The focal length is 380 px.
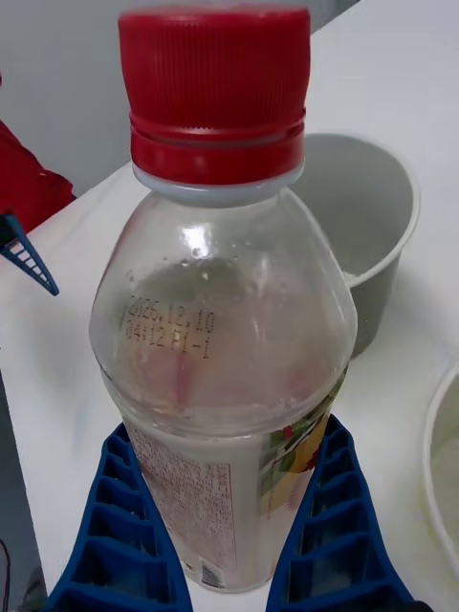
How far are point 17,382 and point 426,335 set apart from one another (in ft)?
2.105

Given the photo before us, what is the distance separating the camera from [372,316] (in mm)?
416

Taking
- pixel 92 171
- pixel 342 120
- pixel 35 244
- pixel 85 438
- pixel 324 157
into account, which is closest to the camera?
pixel 324 157

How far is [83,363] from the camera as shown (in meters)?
0.619

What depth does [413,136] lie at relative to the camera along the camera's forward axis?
2.124 feet

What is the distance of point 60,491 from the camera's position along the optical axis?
1.710ft

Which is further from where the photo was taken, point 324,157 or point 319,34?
point 319,34

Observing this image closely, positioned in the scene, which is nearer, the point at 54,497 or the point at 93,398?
the point at 54,497

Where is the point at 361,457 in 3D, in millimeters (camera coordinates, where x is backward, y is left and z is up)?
(-438, -160, -174)

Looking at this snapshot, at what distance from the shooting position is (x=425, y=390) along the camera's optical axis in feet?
1.488

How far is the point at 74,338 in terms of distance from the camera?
651 mm

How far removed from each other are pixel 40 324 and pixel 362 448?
0.577 metres

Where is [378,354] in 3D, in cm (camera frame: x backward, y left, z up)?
(-49.0, -19.9, -5.9)

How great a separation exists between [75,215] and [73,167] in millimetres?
294

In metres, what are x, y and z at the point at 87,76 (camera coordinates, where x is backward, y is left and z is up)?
(-0.916, 0.341, 0.575)

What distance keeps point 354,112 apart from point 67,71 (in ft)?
2.208

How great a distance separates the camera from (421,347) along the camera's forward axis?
18.85 inches

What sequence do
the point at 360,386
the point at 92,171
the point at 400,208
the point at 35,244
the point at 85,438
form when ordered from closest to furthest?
the point at 400,208, the point at 360,386, the point at 85,438, the point at 35,244, the point at 92,171

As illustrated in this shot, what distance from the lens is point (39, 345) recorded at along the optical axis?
665 mm

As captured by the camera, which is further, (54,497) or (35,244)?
(35,244)

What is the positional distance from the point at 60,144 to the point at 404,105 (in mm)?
816

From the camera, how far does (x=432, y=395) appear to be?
1.469 feet

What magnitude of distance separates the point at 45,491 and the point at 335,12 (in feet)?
4.607
